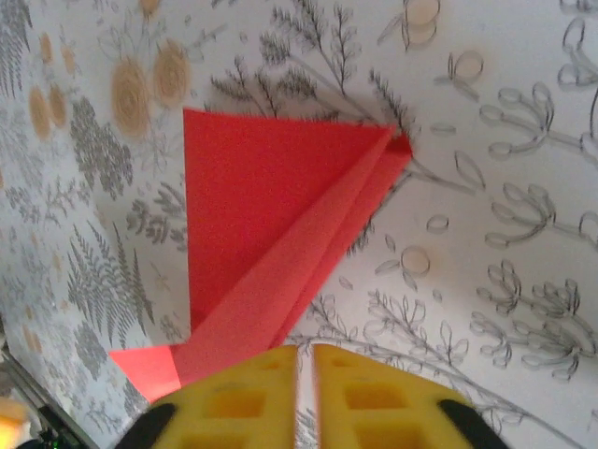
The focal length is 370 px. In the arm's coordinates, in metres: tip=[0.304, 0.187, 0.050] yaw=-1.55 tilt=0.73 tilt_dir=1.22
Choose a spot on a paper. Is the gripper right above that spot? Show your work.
Paper: at (271, 234)
Spot straight below the gripper: (379, 312)
Offset right in the image ~ -0.044 m
Offset up in the image ~ 0.022 m
Image right, in the arm's axes = (cos(yaw), sin(yaw)) = (cos(-1.55), sin(-1.55)) = (0.021, -1.000)
Image up, in the arm's axes = (-sin(yaw), cos(yaw)) = (1.000, 0.021)
Move = offset right * image right + offset up * image up = -0.044 * (0.021, -1.000) + 0.022 * (1.000, 0.021) = (0.021, 0.044) m
Goal = tip + move = (0.304, 0.187) + (0.021, 0.044) = (0.325, 0.231) m
Length of the move = sqrt(0.021**2 + 0.044**2) = 0.049 m
Lined up (within 0.02 m)? 0.049 >= 0.02, so no
